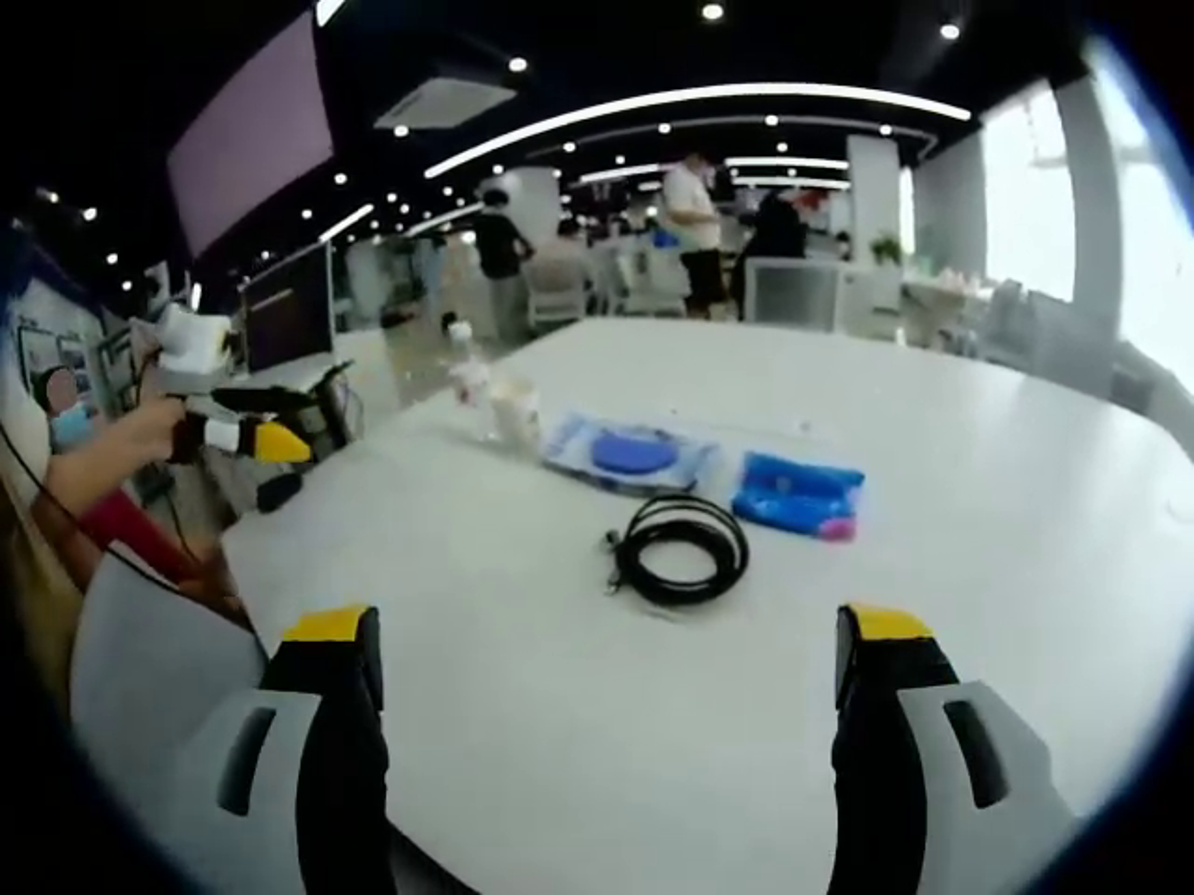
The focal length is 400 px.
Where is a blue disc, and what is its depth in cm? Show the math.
Location: (624, 455)
Opposite edges: (591, 451), (677, 457)
Size in the image = sqrt((677 - 591)^2 + (457 - 451)^2) = 86 px
True size: about 10.4 cm
Distance from the camera = focal length * true size / size in the image = 400 * 10.4 / 86 = 48.4 cm
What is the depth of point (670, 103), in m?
3.444
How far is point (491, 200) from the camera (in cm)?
306.9
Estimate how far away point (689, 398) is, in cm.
62.1
